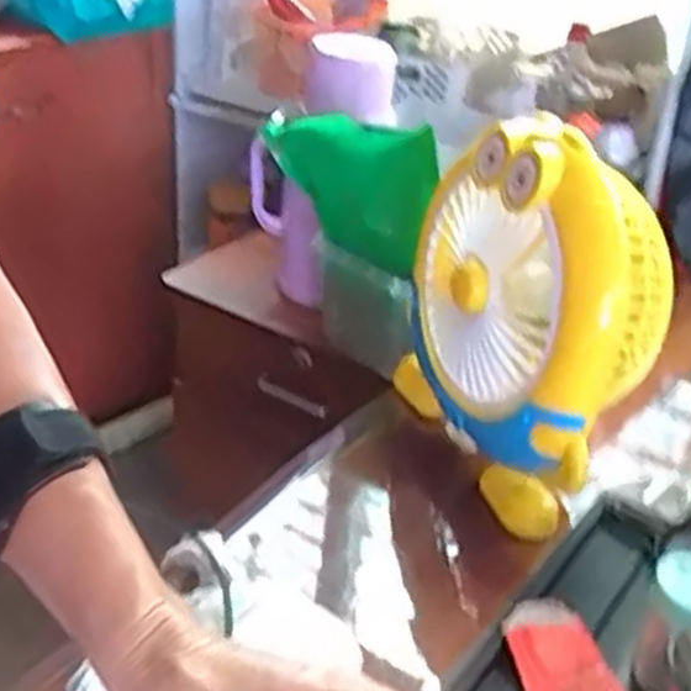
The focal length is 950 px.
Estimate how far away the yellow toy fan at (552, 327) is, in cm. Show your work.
Endpoints: (651, 206), (482, 496)
Real size ≈ 24.9 cm
Apparent size = √((651 − 482)² + (496 − 206)²) = 336 px
Distance from the camera = focal length × real size / apparent size = 950 × 24.9 / 336 = 70.4 cm
